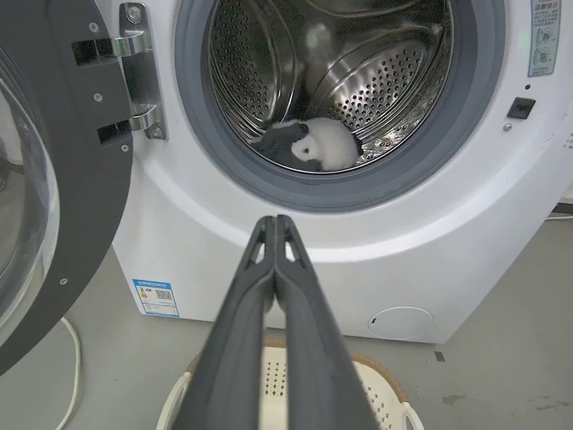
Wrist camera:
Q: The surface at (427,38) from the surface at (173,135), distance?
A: Roughly 57.4 centimetres.
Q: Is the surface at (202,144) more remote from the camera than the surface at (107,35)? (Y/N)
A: Y.
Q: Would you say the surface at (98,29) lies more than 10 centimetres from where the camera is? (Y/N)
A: Y.
